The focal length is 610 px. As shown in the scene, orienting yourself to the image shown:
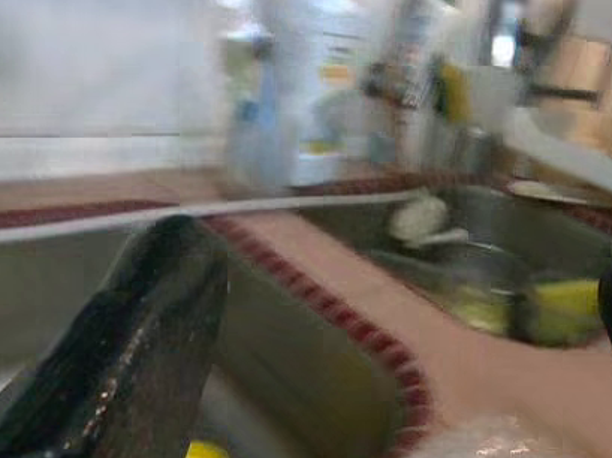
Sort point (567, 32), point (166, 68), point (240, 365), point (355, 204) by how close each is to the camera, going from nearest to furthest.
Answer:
point (240, 365)
point (166, 68)
point (355, 204)
point (567, 32)

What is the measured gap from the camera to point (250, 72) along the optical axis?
520 mm

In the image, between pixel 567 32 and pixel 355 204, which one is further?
pixel 567 32

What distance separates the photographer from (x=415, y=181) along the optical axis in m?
0.771

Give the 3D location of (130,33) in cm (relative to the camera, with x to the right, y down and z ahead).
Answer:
(-15.6, -17.6, 55.9)

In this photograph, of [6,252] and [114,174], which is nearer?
[6,252]

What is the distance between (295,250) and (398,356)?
15.4cm

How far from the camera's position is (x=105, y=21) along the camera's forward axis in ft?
1.776

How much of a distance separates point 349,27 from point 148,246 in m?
0.563

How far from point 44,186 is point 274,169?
0.199 metres

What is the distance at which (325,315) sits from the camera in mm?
445

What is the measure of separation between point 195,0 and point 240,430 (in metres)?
0.395

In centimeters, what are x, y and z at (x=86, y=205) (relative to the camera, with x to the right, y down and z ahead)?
(-18.3, -2.0, 52.5)

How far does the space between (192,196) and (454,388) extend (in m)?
0.317

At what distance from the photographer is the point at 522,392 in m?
0.378

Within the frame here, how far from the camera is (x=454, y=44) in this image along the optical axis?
808 mm

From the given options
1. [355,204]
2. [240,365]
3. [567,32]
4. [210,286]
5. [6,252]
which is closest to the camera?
[210,286]

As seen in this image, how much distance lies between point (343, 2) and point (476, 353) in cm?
37.5

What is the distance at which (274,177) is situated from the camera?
58.3 centimetres

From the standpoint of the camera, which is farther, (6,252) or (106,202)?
(106,202)

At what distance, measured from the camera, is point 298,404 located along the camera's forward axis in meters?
0.473

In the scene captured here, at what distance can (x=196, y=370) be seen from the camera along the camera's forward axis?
8.9cm

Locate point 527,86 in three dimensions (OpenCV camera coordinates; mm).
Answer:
(330, -214, 864)
